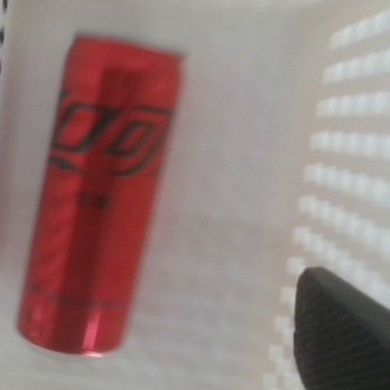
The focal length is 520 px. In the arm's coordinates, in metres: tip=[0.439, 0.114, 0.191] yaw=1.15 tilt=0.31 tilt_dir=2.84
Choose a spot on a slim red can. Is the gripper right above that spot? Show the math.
Slim red can: pixel (102, 193)
Where the gripper would land: (148, 224)
Offset right in the picture ≈ -0.018 m
Offset up in the picture ≈ 0.021 m
Picture right, in the arm's axes = (cos(yaw), sin(yaw)) = (cos(1.15), sin(1.15)) = (0.408, 0.913)
Picture up, in the arm's axes = (-sin(yaw), cos(yaw)) = (-0.913, 0.408)
Move = offset right · picture right + offset up · picture up = -0.018 · (0.408, 0.913) + 0.021 · (-0.913, 0.408) = (-0.027, -0.008) m
Goal = tip + move = (0.439, 0.114) + (-0.027, -0.008) = (0.412, 0.106) m
Length of the move = √((-0.027)² + (-0.008)²) = 0.028 m
Lined up (within 0.02 m)? 0.028 ≥ 0.02, so no
